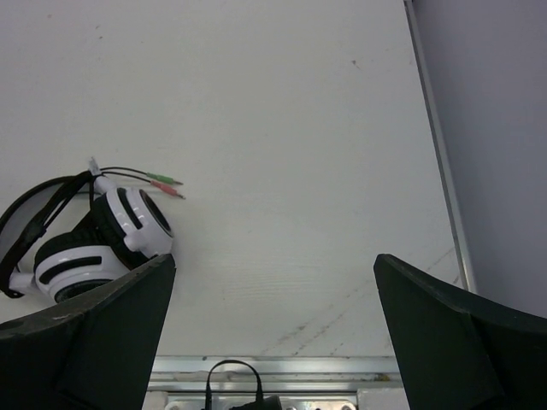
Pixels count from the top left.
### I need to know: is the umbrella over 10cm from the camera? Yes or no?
I can't find the umbrella in this picture.

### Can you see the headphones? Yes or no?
Yes

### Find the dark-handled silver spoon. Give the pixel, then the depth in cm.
This photo doesn't show any dark-handled silver spoon.

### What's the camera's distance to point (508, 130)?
Approx. 41cm

